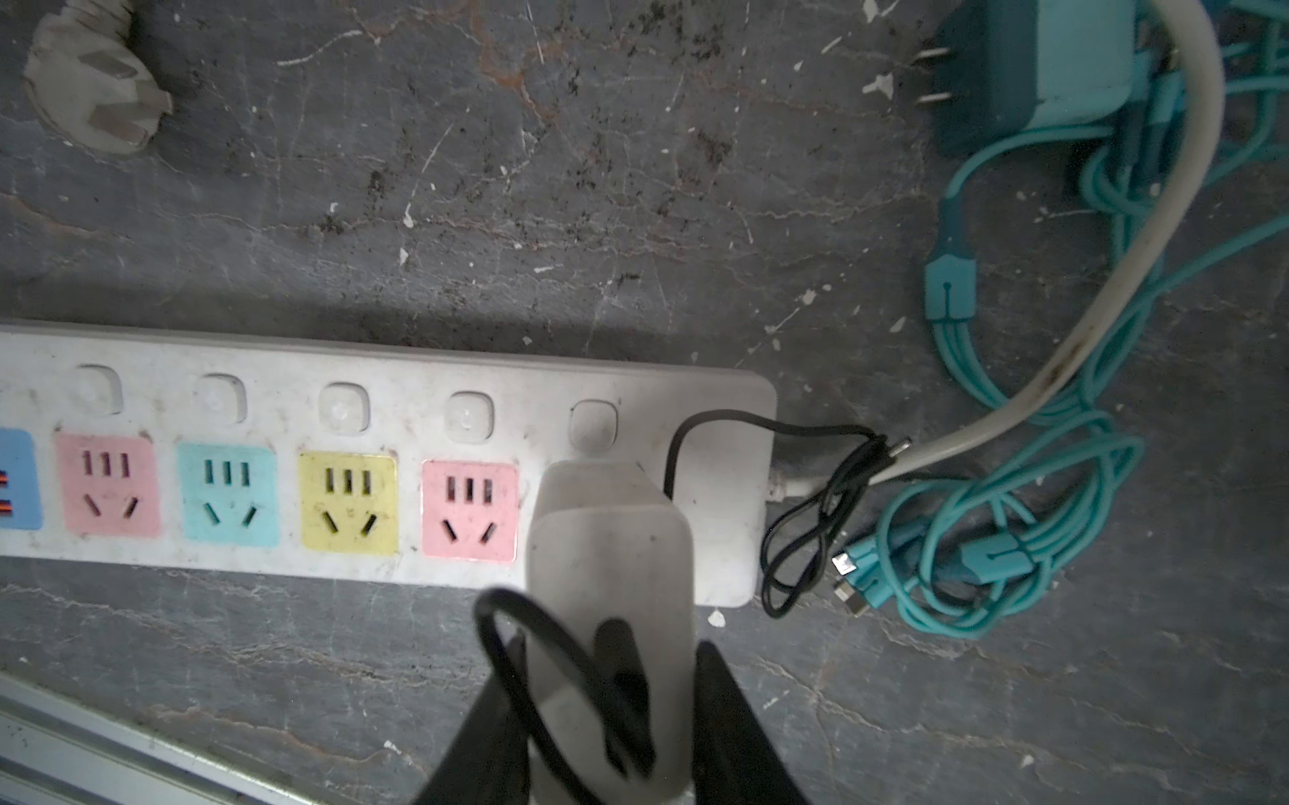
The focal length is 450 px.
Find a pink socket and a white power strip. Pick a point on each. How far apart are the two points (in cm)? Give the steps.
Pink socket: at (468, 508), depth ≈ 15.6 cm
White power strip: at (390, 390), depth ≈ 15.0 cm
Gap in the image plane ≈ 4.5 cm
Depth gap = 15.6 − 15.0 = 0.6 cm
Total distance = √(gap in the image plane² + depth gap²) = √(4.5² + 0.6²) = 4.5 cm
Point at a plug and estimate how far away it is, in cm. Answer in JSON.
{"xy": [609, 557], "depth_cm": 7.9}
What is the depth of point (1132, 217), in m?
0.158
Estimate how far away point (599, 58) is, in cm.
16.1
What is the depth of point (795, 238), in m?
0.170
